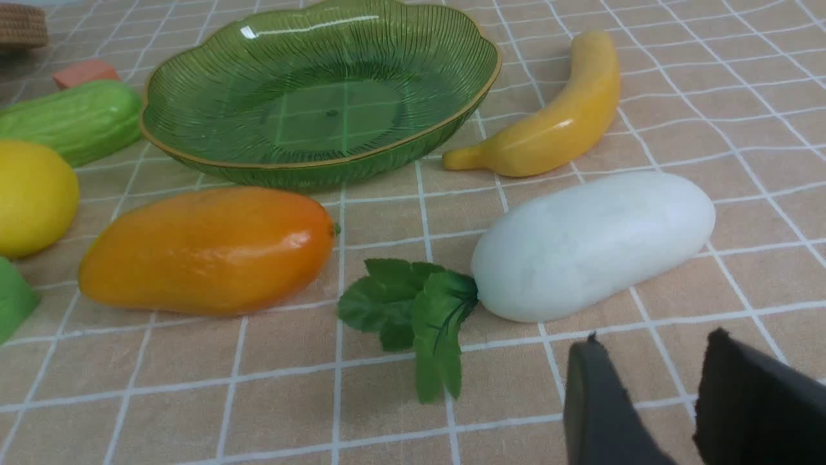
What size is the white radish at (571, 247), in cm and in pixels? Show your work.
True size ~ 11.8 cm
Opposite edges: (478, 290), (700, 189)
Size in pixels = sqrt((700 - 478)**2 + (290 - 189)**2) = 244 px
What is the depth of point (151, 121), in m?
0.396
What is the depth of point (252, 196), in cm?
27.9
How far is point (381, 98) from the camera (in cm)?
45.3
